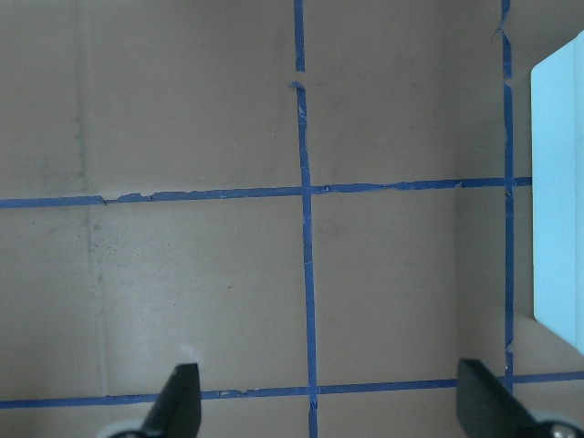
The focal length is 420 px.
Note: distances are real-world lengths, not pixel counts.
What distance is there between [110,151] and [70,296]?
17.6 centimetres

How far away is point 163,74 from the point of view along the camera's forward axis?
47.6cm

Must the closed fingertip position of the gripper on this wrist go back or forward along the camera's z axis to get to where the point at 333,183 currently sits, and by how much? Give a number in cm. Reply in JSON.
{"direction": "forward", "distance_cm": 33.0}

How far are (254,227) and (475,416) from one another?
0.380 metres

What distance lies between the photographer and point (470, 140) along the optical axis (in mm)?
489

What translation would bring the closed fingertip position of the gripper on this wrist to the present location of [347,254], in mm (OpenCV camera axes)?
(48, -15, 337)

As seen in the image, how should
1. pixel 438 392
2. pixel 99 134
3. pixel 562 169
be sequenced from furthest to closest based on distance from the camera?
pixel 438 392 → pixel 99 134 → pixel 562 169

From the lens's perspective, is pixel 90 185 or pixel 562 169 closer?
pixel 562 169

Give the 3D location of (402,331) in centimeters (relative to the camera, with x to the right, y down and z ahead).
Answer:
(12.6, 13.8, 50.5)

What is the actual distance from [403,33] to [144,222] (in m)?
0.367

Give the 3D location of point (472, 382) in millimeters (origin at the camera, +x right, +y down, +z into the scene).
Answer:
(55, 52, 132)

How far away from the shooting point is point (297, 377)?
50.7cm

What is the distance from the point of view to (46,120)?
0.478 metres

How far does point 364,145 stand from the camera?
48.7cm

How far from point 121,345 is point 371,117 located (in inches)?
15.64

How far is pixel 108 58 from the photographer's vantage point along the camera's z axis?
0.474 meters

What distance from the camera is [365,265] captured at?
498 mm

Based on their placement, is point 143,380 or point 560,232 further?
point 143,380

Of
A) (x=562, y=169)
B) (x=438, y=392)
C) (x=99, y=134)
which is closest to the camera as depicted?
(x=562, y=169)

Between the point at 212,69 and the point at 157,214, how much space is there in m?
0.177

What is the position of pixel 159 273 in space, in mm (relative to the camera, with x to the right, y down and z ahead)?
(-162, 67, 494)

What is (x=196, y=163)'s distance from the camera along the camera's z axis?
485 millimetres

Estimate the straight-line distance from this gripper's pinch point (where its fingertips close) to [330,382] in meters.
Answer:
0.377

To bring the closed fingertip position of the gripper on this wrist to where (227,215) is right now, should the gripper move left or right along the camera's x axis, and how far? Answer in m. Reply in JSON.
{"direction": "left", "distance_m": 0.092}

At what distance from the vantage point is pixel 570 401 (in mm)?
516

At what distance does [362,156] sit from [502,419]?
396mm
